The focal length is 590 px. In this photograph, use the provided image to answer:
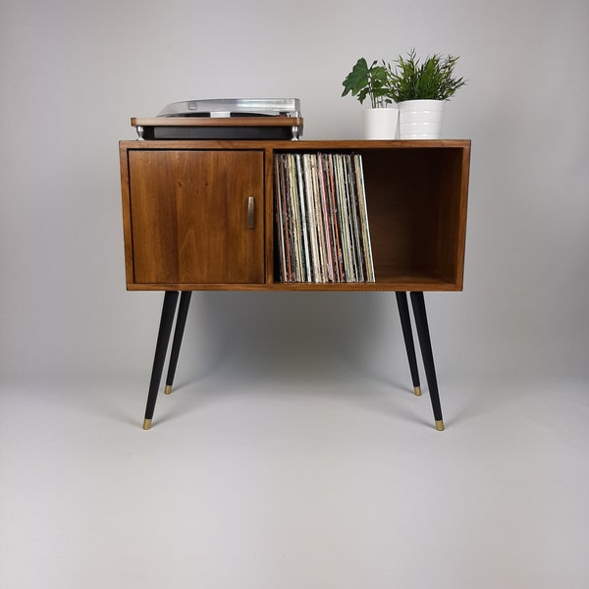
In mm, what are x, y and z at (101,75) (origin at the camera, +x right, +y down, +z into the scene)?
(-621, -706, 1909)

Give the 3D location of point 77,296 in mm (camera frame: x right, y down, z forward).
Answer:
(-744, 8, 2027)

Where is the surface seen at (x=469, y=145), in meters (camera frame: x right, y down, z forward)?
(0.42, -0.36, 1.42)

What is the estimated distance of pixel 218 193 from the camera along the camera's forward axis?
4.62 ft

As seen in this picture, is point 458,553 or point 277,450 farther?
point 277,450

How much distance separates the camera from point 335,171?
1.45m

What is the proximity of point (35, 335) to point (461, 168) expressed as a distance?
1.50 m

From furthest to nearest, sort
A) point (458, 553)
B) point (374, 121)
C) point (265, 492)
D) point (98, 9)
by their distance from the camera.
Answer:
point (98, 9) → point (374, 121) → point (265, 492) → point (458, 553)

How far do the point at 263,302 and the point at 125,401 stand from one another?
1.93 feet

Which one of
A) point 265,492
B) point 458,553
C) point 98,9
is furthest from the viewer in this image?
point 98,9

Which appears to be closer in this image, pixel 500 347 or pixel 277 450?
pixel 277 450

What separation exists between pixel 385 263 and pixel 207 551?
1.06 m

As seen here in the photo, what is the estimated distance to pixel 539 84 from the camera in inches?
76.0

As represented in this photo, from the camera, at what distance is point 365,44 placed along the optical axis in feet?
6.23

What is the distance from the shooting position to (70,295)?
203 cm

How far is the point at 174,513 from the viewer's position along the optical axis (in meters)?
1.15

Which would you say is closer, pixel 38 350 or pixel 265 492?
pixel 265 492

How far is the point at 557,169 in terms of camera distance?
1979mm

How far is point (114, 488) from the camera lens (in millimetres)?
1242

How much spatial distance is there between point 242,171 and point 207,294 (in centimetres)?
75

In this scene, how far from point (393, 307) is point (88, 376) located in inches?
42.0

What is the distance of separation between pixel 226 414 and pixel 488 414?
730mm

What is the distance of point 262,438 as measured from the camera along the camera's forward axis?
1492mm
